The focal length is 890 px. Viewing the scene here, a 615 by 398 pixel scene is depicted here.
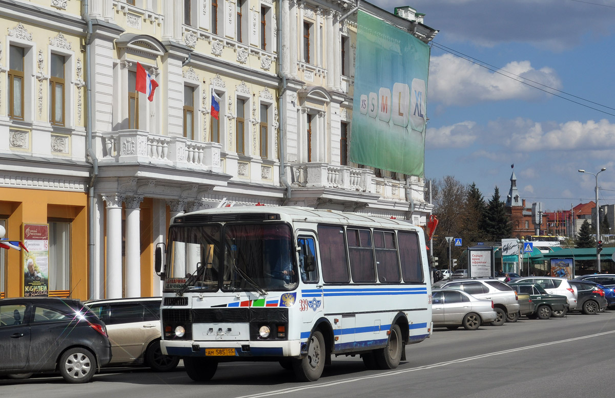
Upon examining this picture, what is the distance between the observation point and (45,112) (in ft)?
77.0

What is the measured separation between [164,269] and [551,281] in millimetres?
25146

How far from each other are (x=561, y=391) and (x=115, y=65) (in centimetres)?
1724

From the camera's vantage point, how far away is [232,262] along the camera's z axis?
14125 mm

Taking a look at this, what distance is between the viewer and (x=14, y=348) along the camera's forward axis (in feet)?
47.9

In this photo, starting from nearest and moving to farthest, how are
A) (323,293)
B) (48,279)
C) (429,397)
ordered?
(429,397)
(323,293)
(48,279)

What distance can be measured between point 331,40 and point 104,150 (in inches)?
587

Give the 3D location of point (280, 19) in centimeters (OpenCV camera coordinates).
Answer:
(-103, -678, 3362)

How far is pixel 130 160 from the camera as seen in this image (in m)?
24.4

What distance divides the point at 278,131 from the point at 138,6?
29.1 ft

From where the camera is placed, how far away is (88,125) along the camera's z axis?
965 inches

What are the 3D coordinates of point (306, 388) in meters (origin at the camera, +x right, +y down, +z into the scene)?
(-0.01, 2.82, 13.30)

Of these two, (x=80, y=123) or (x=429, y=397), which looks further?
(x=80, y=123)

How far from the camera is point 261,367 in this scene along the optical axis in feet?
58.2

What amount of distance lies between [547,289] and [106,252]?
63.3 feet

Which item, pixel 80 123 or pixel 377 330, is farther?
pixel 80 123

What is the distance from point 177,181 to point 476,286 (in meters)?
11.2

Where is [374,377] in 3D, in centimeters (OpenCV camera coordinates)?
(111, 299, 1490)

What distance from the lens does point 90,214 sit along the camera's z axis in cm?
2473

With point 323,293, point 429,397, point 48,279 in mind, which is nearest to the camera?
point 429,397

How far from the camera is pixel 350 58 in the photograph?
128ft

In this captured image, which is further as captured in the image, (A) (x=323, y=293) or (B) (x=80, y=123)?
(B) (x=80, y=123)

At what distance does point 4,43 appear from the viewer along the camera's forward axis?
22375 millimetres
